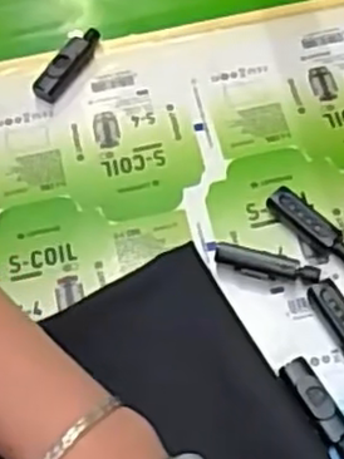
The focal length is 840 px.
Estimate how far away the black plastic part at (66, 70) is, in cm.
52.4
